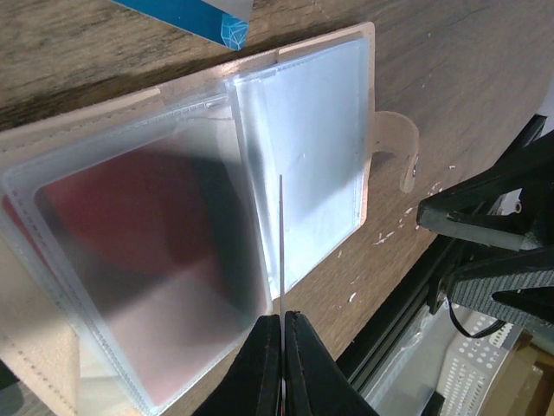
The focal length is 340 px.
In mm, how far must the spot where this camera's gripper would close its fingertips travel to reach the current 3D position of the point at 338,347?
171

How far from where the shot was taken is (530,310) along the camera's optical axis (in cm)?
13.2

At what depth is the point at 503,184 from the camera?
0.158 meters

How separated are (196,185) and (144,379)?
0.068 metres

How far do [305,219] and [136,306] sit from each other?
2.97 inches

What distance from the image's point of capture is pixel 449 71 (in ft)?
0.726

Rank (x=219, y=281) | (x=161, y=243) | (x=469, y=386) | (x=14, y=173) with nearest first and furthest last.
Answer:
1. (x=14, y=173)
2. (x=161, y=243)
3. (x=219, y=281)
4. (x=469, y=386)

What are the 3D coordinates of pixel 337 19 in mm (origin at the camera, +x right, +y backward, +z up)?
(22, -128, 73)

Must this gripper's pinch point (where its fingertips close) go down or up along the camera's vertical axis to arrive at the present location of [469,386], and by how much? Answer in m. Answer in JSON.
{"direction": "down", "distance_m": 0.303}

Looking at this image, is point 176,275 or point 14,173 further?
point 176,275

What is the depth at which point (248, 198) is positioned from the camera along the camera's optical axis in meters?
0.116

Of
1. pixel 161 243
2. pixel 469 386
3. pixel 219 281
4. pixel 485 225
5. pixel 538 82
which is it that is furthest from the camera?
pixel 469 386

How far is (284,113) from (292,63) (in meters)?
0.016

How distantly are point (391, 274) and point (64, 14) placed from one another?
0.264 metres

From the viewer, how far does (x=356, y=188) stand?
0.570 ft

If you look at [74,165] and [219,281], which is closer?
[74,165]

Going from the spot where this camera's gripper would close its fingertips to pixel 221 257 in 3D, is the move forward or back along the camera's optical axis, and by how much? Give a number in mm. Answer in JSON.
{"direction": "forward", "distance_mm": 21}

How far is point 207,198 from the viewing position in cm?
10.3

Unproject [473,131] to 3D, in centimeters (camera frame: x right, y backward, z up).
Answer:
(17.6, -30.5, 7.2)

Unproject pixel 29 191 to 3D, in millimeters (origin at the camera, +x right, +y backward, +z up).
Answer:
(-52, -70, 4)

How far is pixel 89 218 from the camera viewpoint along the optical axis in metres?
0.080

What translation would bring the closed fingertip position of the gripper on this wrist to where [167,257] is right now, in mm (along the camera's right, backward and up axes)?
(-34, -5, 21)

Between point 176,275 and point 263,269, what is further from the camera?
point 263,269

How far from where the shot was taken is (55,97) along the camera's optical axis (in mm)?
73

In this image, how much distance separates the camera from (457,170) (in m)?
0.309

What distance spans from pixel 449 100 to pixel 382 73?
10.4cm

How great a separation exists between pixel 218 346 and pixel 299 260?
5.0cm
